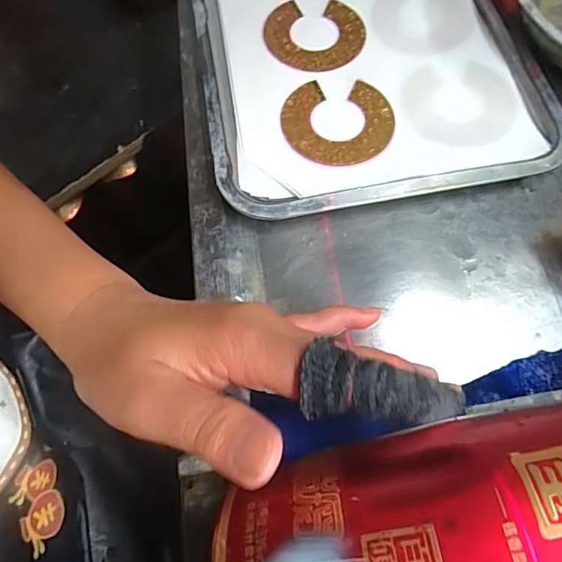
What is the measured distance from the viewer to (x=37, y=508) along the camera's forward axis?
0.239m

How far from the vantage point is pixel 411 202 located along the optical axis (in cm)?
32.5

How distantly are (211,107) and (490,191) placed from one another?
21.3 cm

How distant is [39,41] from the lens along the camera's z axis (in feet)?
2.017

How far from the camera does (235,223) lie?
1.063 ft

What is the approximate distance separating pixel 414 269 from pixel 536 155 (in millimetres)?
126

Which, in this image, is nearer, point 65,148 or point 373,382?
point 373,382

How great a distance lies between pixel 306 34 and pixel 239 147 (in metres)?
0.129

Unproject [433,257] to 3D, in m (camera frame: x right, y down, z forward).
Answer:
(0.103, -0.017, 0.312)

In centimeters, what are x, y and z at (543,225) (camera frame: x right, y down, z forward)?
(18.5, -4.0, 32.0)

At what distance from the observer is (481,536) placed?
0.498ft

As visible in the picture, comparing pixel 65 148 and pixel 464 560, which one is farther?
pixel 65 148

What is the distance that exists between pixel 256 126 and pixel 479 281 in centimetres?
19.3

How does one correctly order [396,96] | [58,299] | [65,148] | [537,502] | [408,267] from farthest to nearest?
[65,148], [396,96], [408,267], [58,299], [537,502]

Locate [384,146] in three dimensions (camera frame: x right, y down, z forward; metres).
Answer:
(0.077, -0.101, 0.337)

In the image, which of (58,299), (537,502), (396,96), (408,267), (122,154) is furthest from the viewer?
(122,154)

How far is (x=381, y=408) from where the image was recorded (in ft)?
0.561

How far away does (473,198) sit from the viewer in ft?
1.072

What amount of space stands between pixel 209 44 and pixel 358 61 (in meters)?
0.122

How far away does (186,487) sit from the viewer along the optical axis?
0.851 ft

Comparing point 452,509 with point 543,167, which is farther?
point 543,167

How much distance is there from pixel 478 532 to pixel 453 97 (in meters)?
0.303

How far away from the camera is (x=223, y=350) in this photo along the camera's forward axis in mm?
192
